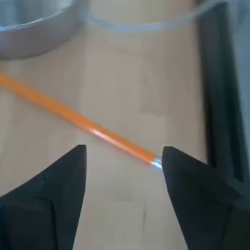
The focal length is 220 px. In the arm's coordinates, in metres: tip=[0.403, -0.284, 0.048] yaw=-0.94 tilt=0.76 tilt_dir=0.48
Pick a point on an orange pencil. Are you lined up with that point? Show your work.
Orange pencil: pixel (59, 112)
Going straight down, the gripper lands at: (109, 179)
Error right in the picture ~ -0.037 m
Error up in the picture ~ 0.047 m
Picture right, in the arm's axes = (cos(yaw), sin(yaw)) = (cos(-0.94), sin(-0.94)) = (0.590, -0.808)
Picture up, in the arm's axes = (-sin(yaw), cos(yaw)) = (0.808, 0.590)
Move = error right * picture right + error up * picture up = -0.037 * (0.590, -0.808) + 0.047 * (0.808, 0.590) = (0.016, 0.058) m
Goal = tip + move = (0.403, -0.284) + (0.016, 0.058) = (0.419, -0.226) m
Length of the move = sqrt(0.016**2 + 0.058**2) = 0.060 m
Lined up (within 0.02 m)? 0.060 >= 0.02, so no
